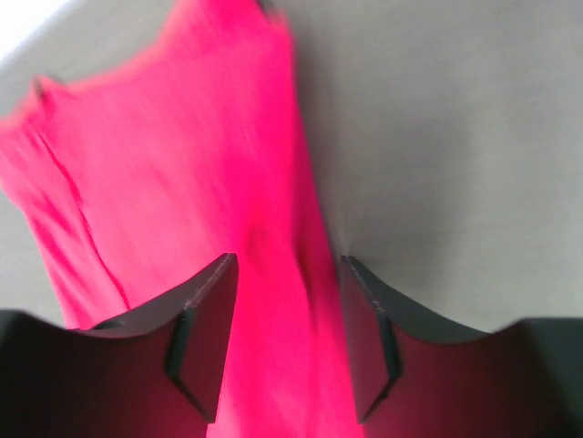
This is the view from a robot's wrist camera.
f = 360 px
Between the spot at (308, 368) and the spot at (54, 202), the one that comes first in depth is the spot at (308, 368).
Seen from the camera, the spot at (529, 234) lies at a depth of 120 millimetres.
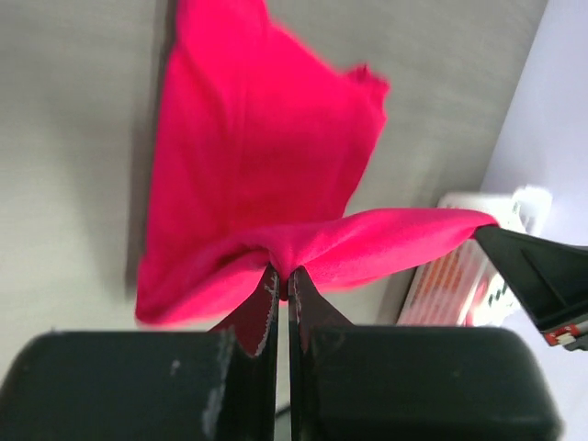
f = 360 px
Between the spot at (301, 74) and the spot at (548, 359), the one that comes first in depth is the spot at (301, 74).
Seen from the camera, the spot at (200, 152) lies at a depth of 257 millimetres.
